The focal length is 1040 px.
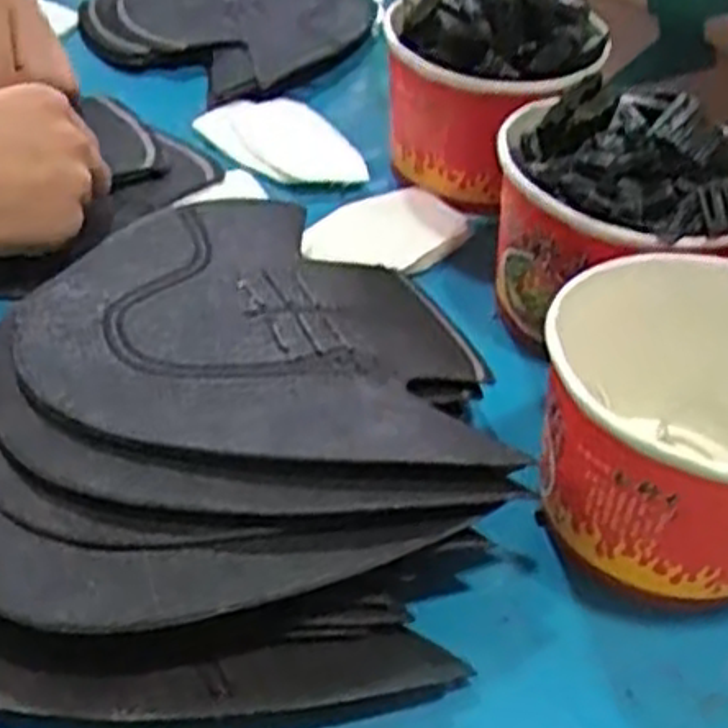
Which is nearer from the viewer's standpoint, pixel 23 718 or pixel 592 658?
pixel 23 718

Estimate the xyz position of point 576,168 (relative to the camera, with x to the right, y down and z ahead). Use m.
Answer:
(0.091, -0.084, 0.451)

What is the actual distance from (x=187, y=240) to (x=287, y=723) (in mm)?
212

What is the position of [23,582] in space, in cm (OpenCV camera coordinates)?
(-10.7, 6.8, 32.1)

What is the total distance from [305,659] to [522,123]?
28.1 cm

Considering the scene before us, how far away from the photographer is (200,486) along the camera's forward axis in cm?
33.8

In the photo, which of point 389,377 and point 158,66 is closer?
point 389,377

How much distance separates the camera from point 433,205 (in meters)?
0.567

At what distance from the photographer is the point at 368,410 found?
14.66 inches

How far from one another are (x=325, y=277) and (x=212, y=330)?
0.074 metres

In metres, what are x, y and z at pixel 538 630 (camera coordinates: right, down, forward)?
(0.063, 0.096, 0.370)

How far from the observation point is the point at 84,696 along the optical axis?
0.320 m

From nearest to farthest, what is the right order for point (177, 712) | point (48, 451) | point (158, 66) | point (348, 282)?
point (177, 712)
point (48, 451)
point (348, 282)
point (158, 66)

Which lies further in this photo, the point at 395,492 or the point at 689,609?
the point at 689,609

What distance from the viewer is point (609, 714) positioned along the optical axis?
1.139 ft

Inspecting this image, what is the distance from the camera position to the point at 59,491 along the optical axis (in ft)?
1.124

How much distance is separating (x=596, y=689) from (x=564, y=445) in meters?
0.086

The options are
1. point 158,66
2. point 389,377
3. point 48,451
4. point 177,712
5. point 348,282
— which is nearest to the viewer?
point 177,712

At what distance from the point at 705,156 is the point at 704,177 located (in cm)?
1.0

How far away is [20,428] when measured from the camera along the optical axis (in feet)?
1.182

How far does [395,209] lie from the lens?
568 mm

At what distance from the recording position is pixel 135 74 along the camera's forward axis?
669 millimetres

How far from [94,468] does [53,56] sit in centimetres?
32.6
